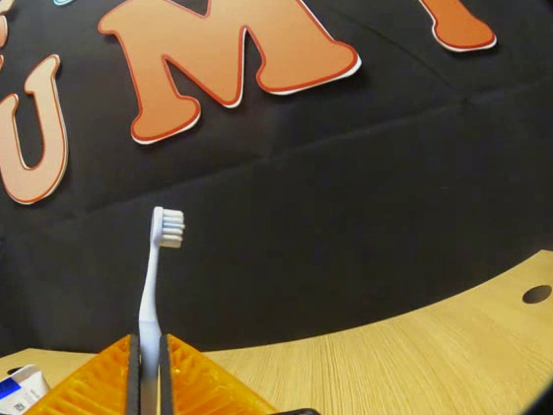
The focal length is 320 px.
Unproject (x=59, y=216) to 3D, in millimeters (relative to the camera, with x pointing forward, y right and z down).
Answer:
(481, -395, 20)

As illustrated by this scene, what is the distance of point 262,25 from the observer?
387 mm

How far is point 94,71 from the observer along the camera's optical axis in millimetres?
441

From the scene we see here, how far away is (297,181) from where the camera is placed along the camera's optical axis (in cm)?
41.5

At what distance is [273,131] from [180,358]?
351 millimetres

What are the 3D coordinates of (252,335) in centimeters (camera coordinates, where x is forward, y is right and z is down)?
(44.3, -2.1, 21.6)

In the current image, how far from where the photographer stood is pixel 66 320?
1.612ft

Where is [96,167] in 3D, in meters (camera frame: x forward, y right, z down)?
(0.460, -0.297, -0.079)

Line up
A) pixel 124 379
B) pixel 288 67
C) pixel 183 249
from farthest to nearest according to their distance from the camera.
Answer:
1. pixel 183 249
2. pixel 288 67
3. pixel 124 379

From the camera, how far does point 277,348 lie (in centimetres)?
42.0

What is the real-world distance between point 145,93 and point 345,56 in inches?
12.17

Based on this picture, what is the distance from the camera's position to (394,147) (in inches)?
15.38

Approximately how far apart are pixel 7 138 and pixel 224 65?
0.537m

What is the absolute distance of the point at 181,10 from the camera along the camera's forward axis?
0.401 m

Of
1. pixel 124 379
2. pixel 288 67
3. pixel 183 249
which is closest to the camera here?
pixel 124 379

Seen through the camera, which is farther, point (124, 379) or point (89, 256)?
point (89, 256)

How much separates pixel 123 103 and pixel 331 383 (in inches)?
20.90

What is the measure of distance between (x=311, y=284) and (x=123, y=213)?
0.316 metres

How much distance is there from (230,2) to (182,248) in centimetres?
44.0

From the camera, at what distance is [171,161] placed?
0.438 m

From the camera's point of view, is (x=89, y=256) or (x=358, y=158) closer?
(x=358, y=158)

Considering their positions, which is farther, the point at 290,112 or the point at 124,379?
the point at 290,112

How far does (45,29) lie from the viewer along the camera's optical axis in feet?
1.508
